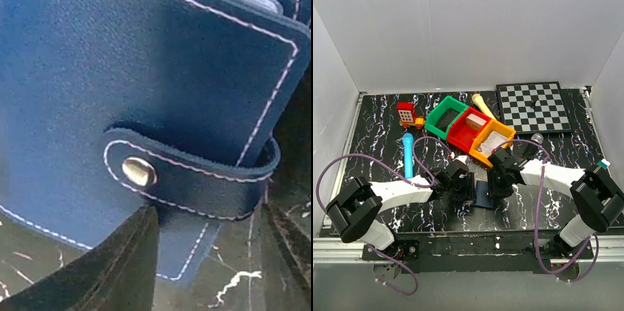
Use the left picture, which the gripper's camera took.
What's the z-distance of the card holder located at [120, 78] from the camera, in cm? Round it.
12 cm.
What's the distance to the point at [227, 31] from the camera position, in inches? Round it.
4 in.
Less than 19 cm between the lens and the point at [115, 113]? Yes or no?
Yes.
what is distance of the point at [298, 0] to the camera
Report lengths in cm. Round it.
11 cm.
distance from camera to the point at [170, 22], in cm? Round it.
11 cm.
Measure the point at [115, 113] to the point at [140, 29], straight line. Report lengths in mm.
26 mm.
